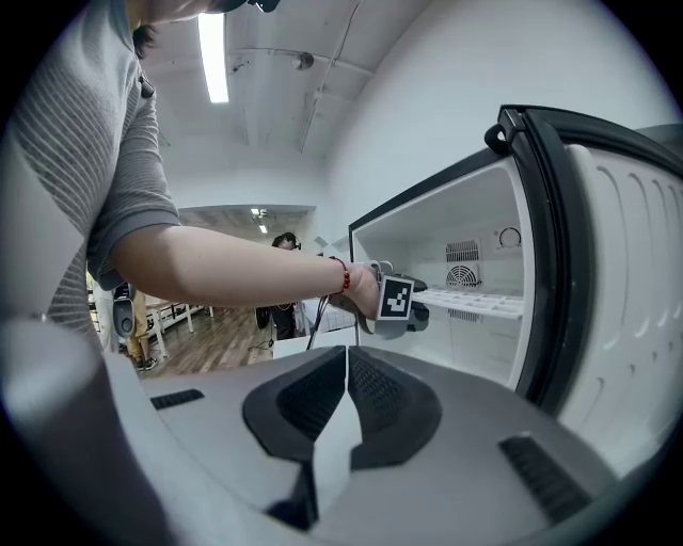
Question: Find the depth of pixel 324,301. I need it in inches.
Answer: Looks like 10.2 inches.

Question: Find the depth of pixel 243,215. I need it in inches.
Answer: Looks like 139.8 inches.

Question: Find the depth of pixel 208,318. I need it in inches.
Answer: Looks like 132.3 inches.

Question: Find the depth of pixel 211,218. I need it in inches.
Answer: Looks like 130.4 inches.

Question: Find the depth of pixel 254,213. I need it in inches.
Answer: Looks like 137.1 inches.

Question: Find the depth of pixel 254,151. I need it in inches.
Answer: Looks like 77.1 inches.

